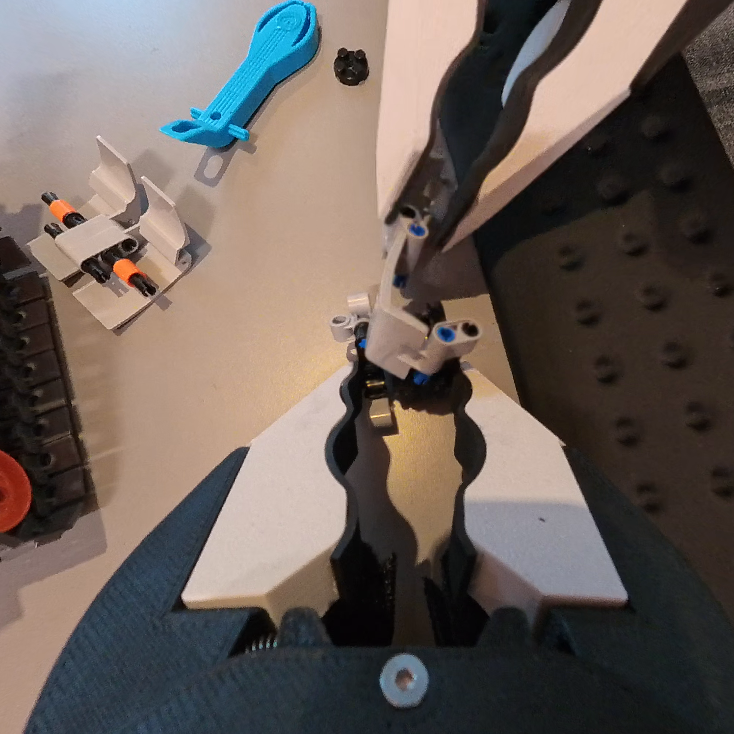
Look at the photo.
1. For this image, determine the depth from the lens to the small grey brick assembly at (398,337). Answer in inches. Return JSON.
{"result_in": 4.3}
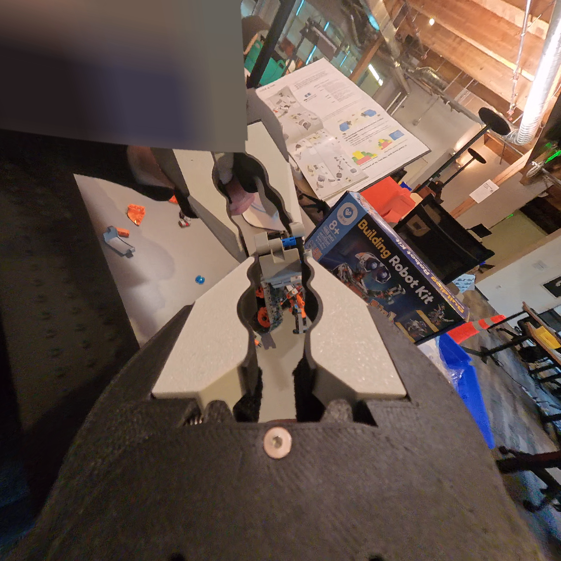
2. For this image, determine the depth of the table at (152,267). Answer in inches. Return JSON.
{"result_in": 14.8}
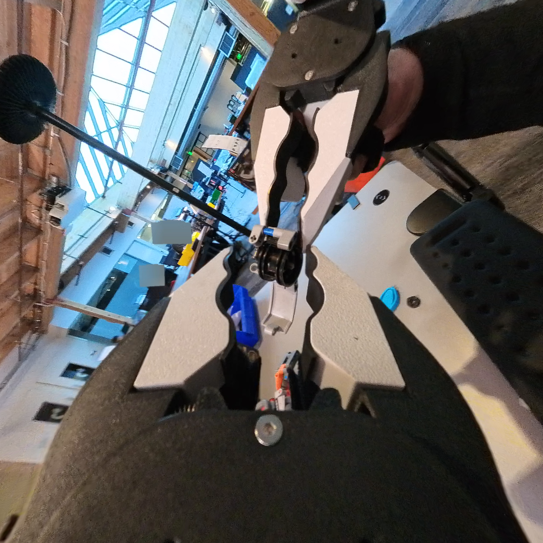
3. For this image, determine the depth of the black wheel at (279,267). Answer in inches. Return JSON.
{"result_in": 5.8}
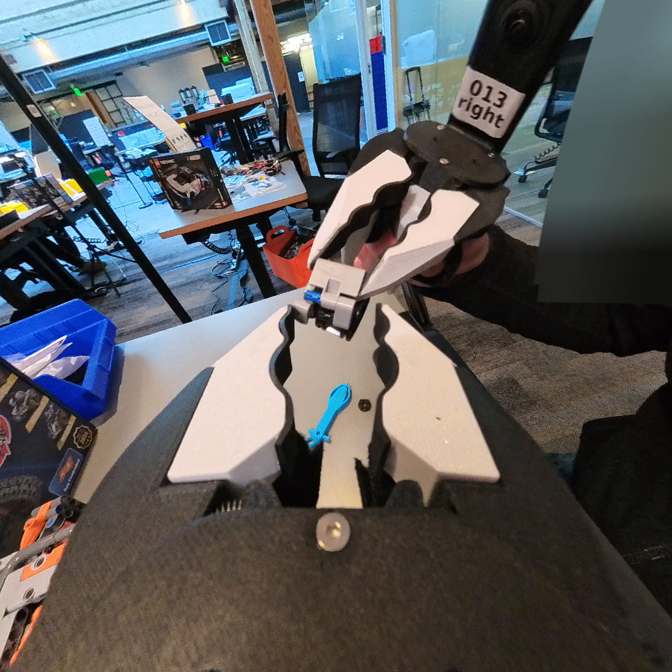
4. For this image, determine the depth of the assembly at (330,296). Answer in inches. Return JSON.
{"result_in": 5.0}
